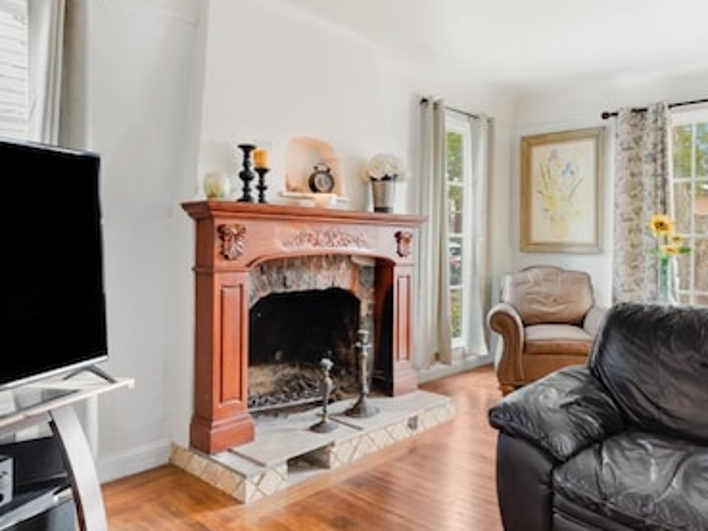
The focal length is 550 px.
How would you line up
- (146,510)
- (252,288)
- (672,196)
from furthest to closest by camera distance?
1. (672,196)
2. (252,288)
3. (146,510)

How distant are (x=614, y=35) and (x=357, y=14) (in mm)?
1795

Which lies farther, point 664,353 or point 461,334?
point 461,334

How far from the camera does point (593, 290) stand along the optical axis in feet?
15.4

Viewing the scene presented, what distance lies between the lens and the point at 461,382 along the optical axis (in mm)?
4591

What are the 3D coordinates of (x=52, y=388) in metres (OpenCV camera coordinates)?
(-1.06, 0.43, 2.09)

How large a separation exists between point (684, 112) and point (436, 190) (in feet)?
6.90

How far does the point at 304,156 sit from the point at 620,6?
6.99 feet

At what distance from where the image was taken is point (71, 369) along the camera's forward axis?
6.93 feet

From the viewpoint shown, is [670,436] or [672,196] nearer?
[670,436]

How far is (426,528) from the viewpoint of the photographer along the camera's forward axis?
2382 millimetres

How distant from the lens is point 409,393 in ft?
12.6

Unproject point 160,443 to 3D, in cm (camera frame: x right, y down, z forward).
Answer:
(-101, 93, 307)

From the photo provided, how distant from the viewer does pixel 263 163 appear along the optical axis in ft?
9.78

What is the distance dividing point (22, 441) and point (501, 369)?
3.09 metres

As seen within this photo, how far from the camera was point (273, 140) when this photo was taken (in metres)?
3.22

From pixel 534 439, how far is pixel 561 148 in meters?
3.65

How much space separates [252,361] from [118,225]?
44.5 inches

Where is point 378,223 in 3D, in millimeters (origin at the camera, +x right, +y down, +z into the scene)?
(174, -284, 3599)

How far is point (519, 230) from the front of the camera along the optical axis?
17.4ft

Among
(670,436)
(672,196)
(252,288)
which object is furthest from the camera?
(672,196)

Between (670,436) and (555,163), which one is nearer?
(670,436)

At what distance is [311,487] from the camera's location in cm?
278
